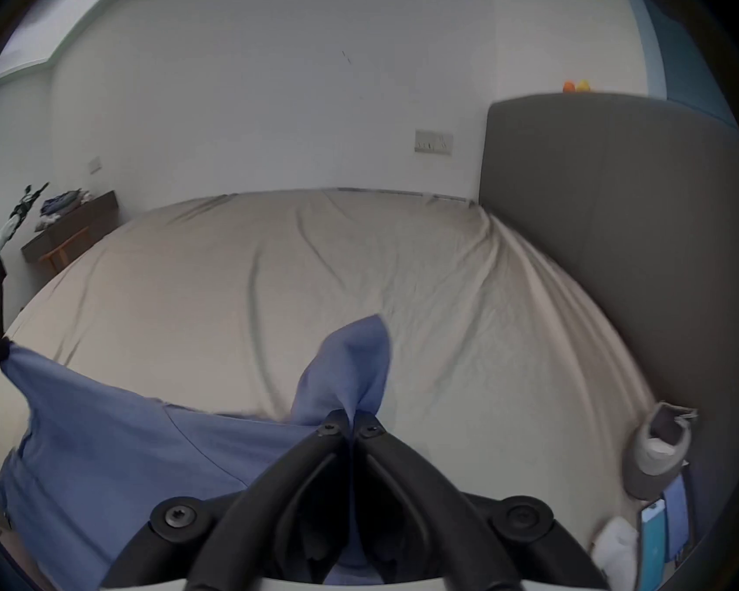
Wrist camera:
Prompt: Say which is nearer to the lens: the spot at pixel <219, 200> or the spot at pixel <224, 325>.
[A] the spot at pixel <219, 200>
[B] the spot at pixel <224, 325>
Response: [B]

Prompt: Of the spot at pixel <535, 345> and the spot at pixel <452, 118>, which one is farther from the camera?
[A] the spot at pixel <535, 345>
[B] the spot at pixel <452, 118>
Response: [B]

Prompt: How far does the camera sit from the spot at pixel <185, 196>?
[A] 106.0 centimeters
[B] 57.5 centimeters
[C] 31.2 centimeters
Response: [A]

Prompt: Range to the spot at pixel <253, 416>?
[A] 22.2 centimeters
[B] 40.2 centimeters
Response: [A]

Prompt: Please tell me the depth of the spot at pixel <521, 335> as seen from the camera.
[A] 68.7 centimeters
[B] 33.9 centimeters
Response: [B]

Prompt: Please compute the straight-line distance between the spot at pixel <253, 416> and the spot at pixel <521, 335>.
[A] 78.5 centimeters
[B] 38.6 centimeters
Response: [B]

